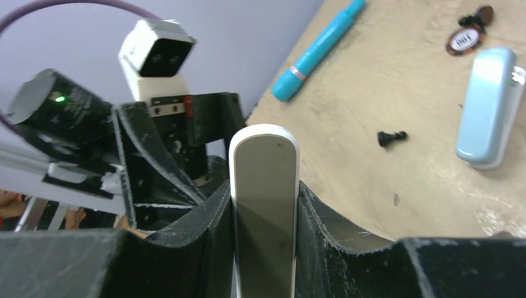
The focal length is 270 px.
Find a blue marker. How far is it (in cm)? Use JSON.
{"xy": [285, 88], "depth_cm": 53.6}
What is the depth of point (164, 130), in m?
0.243
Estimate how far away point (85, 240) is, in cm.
3.4
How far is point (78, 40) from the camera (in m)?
0.543
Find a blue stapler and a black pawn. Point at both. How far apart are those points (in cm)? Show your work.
Blue stapler: pixel (495, 88), depth ≈ 23.1 cm
Black pawn: pixel (386, 138), depth ≈ 33.8 cm
Offset across the image ≈ 6.2 cm
Depth offset = 33.8 − 23.1 = 10.7 cm
Distance = √(offset across the image² + depth offset²) = √(6.2² + 10.7²) = 12.4 cm
